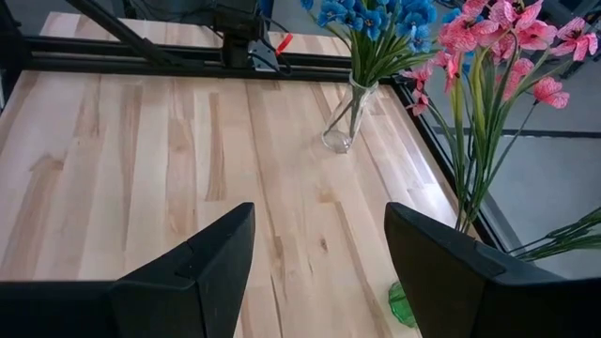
(1) How far off is point 82,88 from whoever took this picture?
[A] 29.6 cm
[B] 17.1 cm
[C] 88.7 cm
[D] 51.2 cm
Solution: [D] 51.2 cm
(2) How far off is point 307,257 from whoever took this picture?
[A] 67.0 cm
[B] 42.2 cm
[C] 168.7 cm
[D] 106.3 cm
Solution: [B] 42.2 cm
(3) How far off is point 337,92 from whoever took this picture?
[A] 43.3 cm
[B] 66.4 cm
Solution: [B] 66.4 cm
(4) How far off is point 108,186 from whoever took this picture?
[A] 41.8 cm
[B] 76.1 cm
Solution: [A] 41.8 cm
